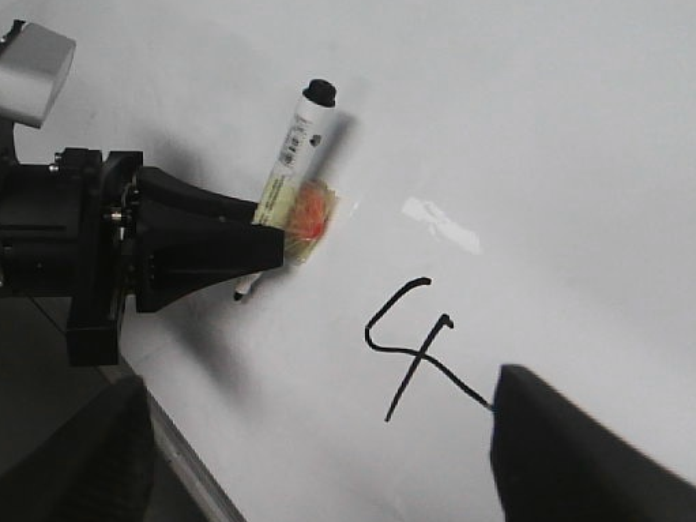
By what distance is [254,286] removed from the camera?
14.56 inches

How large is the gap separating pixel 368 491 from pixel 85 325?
0.484 feet

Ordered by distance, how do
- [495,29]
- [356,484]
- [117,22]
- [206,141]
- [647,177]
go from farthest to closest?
[117,22]
[206,141]
[356,484]
[495,29]
[647,177]

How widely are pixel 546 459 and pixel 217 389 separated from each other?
316 mm

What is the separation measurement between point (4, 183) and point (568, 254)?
228mm

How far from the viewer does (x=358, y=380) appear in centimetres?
31.6

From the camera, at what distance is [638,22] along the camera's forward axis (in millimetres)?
235

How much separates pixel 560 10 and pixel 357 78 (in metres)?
0.103

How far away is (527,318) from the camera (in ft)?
0.852

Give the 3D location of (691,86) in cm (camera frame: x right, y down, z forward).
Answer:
(11.2, -5.7, 22.3)

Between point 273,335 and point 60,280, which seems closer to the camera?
point 60,280

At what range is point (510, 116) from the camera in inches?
10.52

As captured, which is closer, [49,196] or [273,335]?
[49,196]

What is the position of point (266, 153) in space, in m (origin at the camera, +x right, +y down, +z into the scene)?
(-0.045, -0.060, 0.367)

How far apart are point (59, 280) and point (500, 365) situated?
18.8 cm

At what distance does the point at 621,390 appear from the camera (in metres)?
0.236

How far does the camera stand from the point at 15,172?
0.919ft

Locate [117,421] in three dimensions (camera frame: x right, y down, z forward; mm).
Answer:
(-33, 23, 96)

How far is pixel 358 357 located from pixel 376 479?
0.178 ft

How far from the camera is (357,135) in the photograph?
12.67 inches

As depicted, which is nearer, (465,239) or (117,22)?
(465,239)

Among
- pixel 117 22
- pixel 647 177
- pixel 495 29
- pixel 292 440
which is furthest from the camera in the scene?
pixel 117 22

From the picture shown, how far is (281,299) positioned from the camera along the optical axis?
1.161ft
